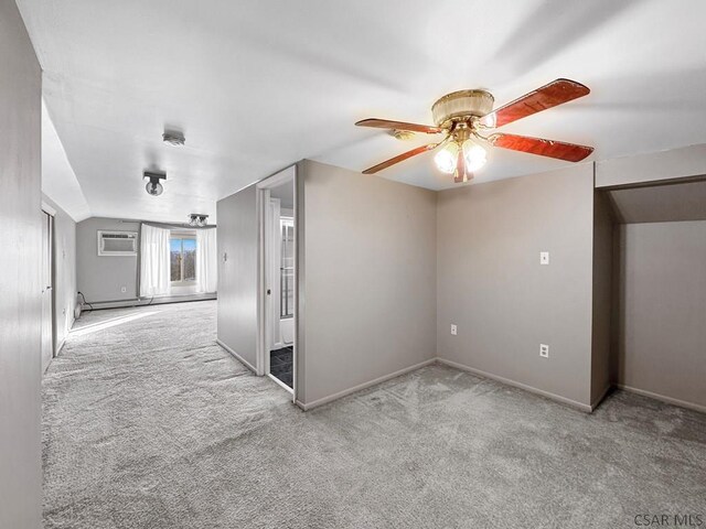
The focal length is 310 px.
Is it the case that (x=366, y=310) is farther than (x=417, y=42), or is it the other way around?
(x=366, y=310)

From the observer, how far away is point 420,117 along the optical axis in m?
1.75

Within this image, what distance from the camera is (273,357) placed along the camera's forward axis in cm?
402

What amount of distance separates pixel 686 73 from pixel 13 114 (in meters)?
2.53

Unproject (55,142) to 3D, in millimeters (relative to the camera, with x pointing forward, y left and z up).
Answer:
(2164, 2107, 864)

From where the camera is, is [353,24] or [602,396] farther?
[602,396]

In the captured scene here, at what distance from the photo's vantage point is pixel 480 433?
2.28 m

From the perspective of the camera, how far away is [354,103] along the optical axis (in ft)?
5.20

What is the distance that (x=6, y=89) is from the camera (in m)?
0.89

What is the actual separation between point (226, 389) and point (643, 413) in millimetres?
3689

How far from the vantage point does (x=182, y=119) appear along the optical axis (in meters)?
1.81

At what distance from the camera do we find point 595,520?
5.05 ft

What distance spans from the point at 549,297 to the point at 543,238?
1.78ft

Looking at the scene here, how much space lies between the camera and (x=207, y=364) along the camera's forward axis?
3678mm

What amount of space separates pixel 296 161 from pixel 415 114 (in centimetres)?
124

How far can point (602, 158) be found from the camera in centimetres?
244

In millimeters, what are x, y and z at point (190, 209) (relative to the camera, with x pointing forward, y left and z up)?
(5371, 2862, 961)

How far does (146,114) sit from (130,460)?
84.3 inches

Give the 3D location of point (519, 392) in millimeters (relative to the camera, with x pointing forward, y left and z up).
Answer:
(2922, -1589, -1230)

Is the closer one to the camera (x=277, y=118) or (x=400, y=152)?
(x=277, y=118)

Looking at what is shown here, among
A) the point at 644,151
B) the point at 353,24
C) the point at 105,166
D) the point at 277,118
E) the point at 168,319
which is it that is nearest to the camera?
the point at 353,24

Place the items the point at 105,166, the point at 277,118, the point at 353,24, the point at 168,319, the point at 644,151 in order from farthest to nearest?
the point at 168,319
the point at 105,166
the point at 644,151
the point at 277,118
the point at 353,24

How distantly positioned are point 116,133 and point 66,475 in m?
2.13
